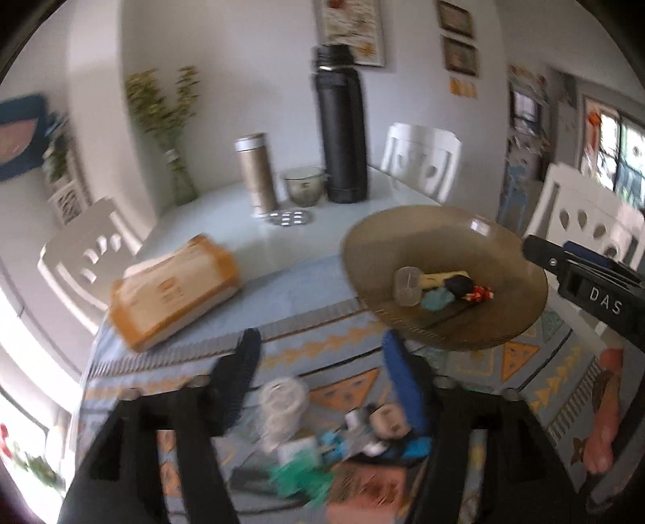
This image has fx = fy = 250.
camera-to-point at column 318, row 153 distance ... 0.894 m.
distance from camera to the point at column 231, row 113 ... 0.710 m.
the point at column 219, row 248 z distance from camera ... 0.323 m.
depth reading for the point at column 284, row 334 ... 0.284 m.
